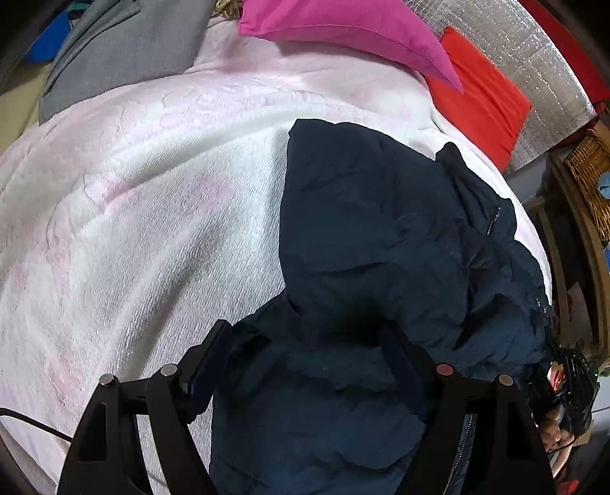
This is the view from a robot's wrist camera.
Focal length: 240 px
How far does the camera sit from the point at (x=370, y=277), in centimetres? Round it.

~14 cm

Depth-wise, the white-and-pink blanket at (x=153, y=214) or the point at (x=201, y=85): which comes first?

The white-and-pink blanket at (x=153, y=214)

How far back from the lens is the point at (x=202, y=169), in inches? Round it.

~6 in

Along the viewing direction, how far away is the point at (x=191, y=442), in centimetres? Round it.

~4 cm

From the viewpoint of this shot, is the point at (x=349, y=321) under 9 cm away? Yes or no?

No

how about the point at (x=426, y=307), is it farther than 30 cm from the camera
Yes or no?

No

